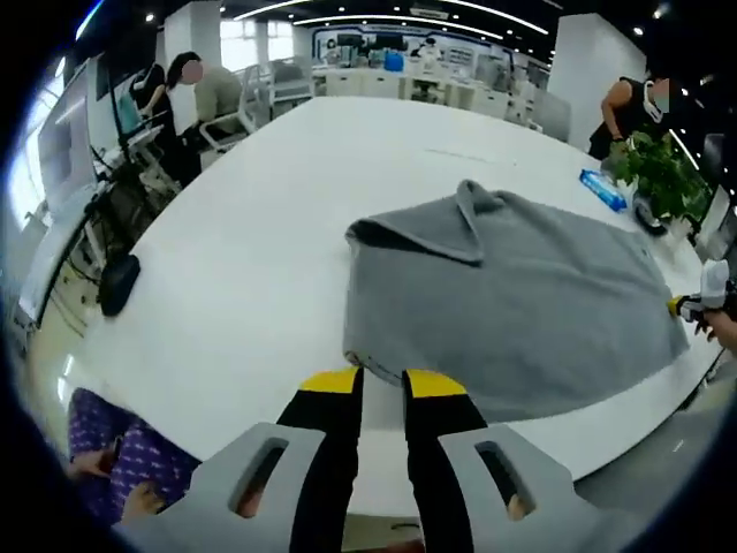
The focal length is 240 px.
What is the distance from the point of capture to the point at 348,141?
1.592 ft

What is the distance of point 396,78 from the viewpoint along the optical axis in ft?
6.160

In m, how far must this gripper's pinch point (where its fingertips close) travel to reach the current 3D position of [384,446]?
0.081

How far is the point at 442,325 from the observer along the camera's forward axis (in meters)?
0.213

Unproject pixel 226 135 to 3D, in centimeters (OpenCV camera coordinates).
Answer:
(-104.0, -92.5, 124.1)

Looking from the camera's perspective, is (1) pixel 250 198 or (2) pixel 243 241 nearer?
(2) pixel 243 241

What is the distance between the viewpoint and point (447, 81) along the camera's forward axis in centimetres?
203.2

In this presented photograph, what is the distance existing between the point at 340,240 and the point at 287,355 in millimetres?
145

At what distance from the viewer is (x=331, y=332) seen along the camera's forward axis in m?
0.205

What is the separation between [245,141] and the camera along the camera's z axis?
1.692ft

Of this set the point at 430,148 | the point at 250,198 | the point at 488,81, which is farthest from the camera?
the point at 488,81

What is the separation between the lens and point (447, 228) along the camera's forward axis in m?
0.282

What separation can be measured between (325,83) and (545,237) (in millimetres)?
2606

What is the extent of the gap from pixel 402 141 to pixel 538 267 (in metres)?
0.404

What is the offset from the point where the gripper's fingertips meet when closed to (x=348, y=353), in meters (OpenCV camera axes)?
(-0.022, 0.017, 0.067)

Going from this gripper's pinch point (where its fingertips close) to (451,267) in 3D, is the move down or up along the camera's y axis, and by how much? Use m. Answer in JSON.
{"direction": "up", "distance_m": 0.053}

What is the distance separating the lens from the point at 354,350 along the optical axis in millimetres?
189

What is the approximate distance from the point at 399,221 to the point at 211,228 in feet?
0.869

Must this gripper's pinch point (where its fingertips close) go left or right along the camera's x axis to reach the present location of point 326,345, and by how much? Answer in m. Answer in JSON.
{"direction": "left", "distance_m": 0.041}

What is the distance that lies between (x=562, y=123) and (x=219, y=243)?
262.9cm

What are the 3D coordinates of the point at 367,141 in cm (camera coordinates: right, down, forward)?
(-2.3, -28.8, 49.1)

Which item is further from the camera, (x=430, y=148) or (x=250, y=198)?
(x=430, y=148)

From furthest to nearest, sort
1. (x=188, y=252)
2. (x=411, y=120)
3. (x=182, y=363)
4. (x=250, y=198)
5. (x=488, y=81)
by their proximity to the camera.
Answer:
1. (x=488, y=81)
2. (x=411, y=120)
3. (x=250, y=198)
4. (x=188, y=252)
5. (x=182, y=363)

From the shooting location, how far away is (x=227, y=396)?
0.512 ft

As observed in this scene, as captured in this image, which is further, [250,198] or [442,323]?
[250,198]

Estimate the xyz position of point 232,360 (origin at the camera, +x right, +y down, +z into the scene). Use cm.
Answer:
(-13.0, 7.9, 17.8)

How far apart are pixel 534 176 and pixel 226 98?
66.63 inches
